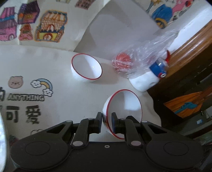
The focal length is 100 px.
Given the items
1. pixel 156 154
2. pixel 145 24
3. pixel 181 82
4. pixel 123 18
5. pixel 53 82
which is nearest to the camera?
pixel 156 154

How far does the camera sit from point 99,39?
28.8cm

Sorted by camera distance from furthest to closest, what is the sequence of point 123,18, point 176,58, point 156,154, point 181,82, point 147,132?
point 181,82 > point 176,58 > point 123,18 > point 147,132 > point 156,154

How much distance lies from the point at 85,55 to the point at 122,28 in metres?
0.15

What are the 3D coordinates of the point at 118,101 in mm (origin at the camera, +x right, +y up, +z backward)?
(20, -17, -170)

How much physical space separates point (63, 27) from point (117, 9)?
0.16m

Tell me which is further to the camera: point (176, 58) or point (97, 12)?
point (176, 58)

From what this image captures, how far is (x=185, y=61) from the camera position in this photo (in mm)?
303

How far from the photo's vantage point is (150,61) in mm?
275

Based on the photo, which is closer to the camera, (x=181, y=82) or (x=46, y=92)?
(x=46, y=92)

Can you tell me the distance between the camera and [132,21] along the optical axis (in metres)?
0.25

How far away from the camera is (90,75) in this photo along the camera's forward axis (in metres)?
0.28

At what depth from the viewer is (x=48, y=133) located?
6.4 centimetres

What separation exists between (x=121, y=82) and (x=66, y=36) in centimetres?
23.9

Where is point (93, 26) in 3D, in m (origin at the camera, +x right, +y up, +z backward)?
(-0.038, 0.188, -0.238)

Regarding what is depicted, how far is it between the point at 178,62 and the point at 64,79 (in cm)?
42.6

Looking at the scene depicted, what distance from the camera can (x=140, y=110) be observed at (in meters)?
0.18

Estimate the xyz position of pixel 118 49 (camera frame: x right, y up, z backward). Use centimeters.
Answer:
(4.2, 15.7, -34.7)

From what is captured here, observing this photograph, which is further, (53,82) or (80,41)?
(80,41)

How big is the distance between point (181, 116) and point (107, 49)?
1066 mm

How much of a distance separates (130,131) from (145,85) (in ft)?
1.02

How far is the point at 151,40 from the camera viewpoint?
25.2cm

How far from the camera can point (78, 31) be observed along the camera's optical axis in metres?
0.23
